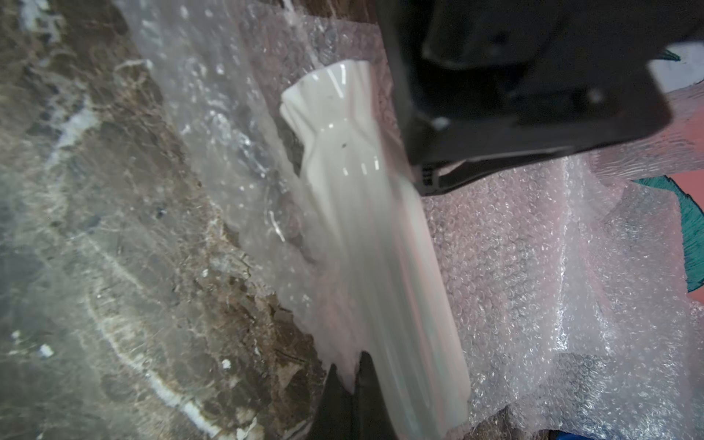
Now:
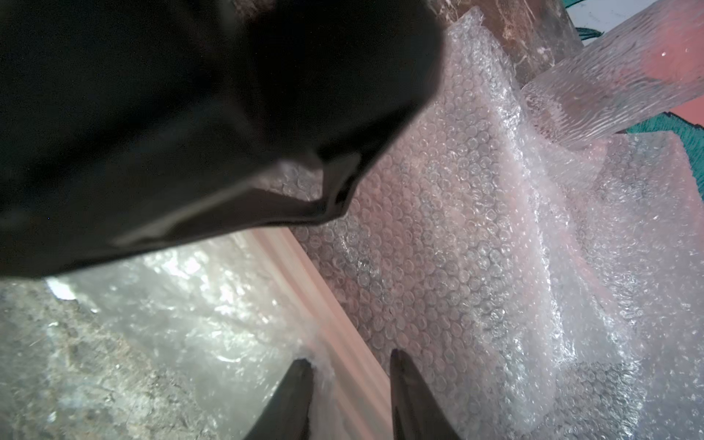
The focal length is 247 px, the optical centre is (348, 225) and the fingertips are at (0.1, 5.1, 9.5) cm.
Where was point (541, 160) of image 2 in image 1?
[584, 184]
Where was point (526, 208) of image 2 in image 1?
[562, 221]
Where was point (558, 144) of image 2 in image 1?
[595, 175]
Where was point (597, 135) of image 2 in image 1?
[626, 176]
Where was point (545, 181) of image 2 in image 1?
[580, 203]
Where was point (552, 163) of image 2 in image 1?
[586, 189]
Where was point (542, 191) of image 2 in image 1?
[575, 210]
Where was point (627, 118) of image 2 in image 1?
[657, 168]
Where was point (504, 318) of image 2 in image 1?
[531, 301]
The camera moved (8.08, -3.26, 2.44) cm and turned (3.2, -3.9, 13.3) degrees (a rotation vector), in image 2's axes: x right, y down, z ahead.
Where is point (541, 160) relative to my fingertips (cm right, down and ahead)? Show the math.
Match in image 1: (584, 184)
Lens distortion: small
With the camera's turn undone = (584, 184) rotated by (-3.2, 3.9, -13.3) degrees = (599, 138)
Parallax in x = 599 - 541 = 58 px
Pixels from centre = 599 - 348 = 251 px
Depth = (focal length * move right - pixels from centre * move ahead) / parallax = (247 * 8.08 - 251 * 2.44) / 58 = (1995.76 - 612.44) / 58 = 1383.32 / 58 = 23.9 cm
Right of the camera ~ 18.7 cm
Down from the camera ~ -5.9 cm
Offset = (right, down, depth) - fingertips = (18.7, -5.9, 23.9) - (0.1, 5.1, 9.5) = (18.6, -11.0, 14.4) cm
If I closed now, would that point be between the fingertips? no
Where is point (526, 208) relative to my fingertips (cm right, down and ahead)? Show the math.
Match in image 1: (562, 221)
Lens distortion: small
With the camera's turn undone = (562, 221) rotated by (-3.2, 3.9, -13.3) degrees = (586, 181)
Parallax in x = 586 - 526 = 60 px
Pixels from centre = 586 - 348 = 238 px
Depth = (focal length * move right - pixels from centre * move ahead) / parallax = (247 * 8.08 - 238 * 2.44) / 60 = (1995.76 - 580.72) / 60 = 1415.04 / 60 = 23.6 cm
Right of the camera = (x - centre x) * depth / focal length = (526 - 348) * 23.6 / 247 = 17.0 cm
Down from the camera = (y - centre y) * depth / focal length = (208 - 225) * 23.6 / 247 = -1.6 cm
Offset = (right, down, depth) - fingertips = (17.0, -1.6, 23.6) - (0.1, 5.1, 9.5) = (16.9, -6.7, 14.1) cm
If I closed now, would that point be between the fingertips? no
